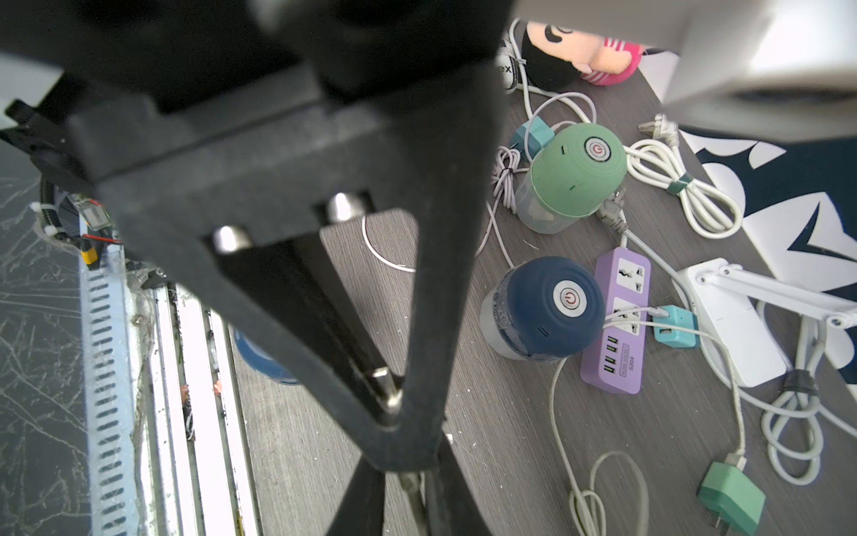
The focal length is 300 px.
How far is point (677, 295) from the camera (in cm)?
39.2
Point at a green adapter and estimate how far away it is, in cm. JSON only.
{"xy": [730, 496], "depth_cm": 30.3}
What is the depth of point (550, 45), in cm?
40.0
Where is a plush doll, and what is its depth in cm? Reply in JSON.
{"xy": [563, 54], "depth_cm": 40.4}
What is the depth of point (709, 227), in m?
0.418
